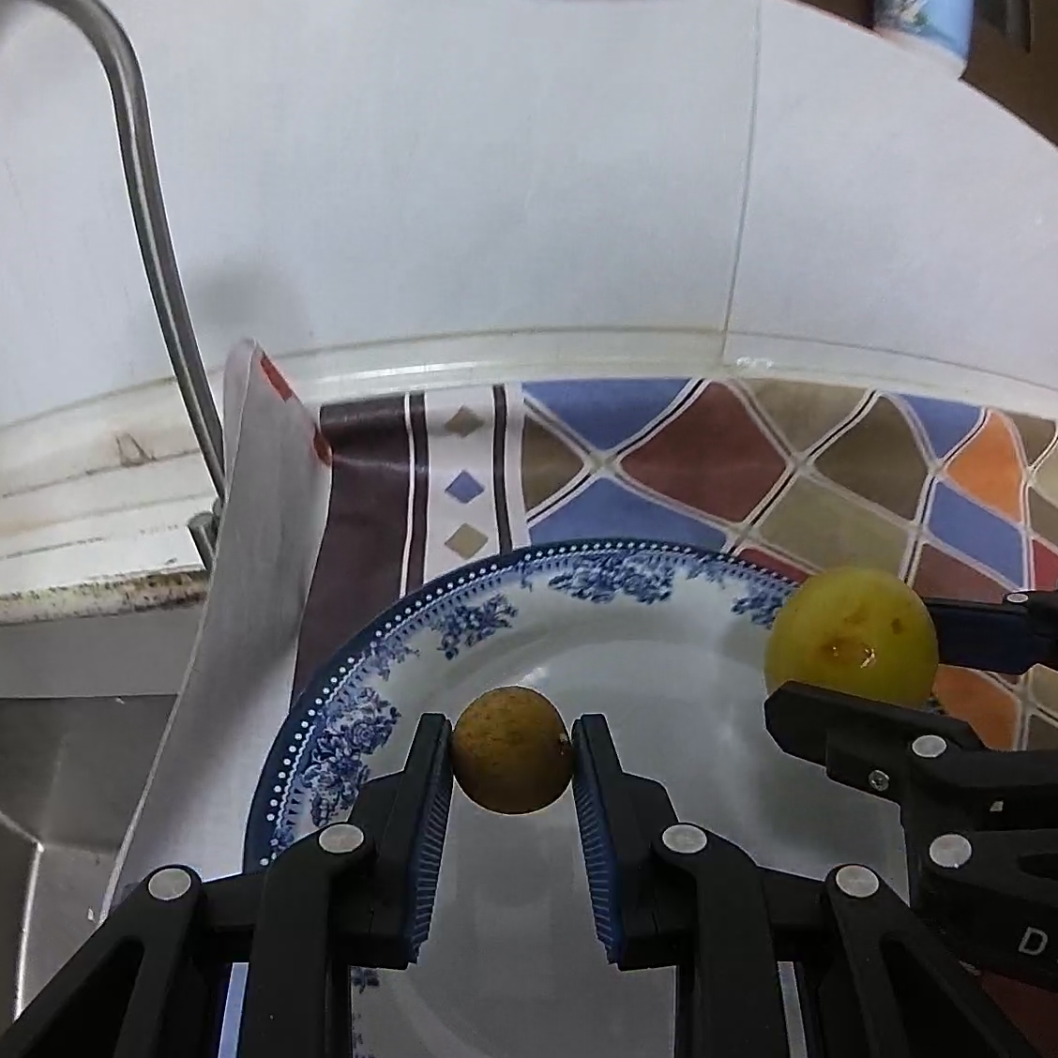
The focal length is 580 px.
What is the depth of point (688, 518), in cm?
24.5
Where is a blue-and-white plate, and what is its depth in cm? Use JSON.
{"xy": [594, 586], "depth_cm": 20.3}
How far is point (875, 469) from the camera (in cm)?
27.1
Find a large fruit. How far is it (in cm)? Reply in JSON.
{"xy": [850, 637], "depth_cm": 11.7}
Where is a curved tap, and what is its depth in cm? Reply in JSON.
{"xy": [142, 182], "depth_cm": 10.1}
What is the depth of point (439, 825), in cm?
9.8
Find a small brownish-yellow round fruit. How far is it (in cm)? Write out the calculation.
Location: (512, 759)
Endpoints: (493, 689), (528, 813)
Size in pixels = sqrt((528 - 493)^2 + (813 - 689)^2) = 129 px
Actual size: about 2.6 cm
Distance from the camera = focal length * actual size / size in pixels = 580 * 2.6 / 129 = 11.7 cm
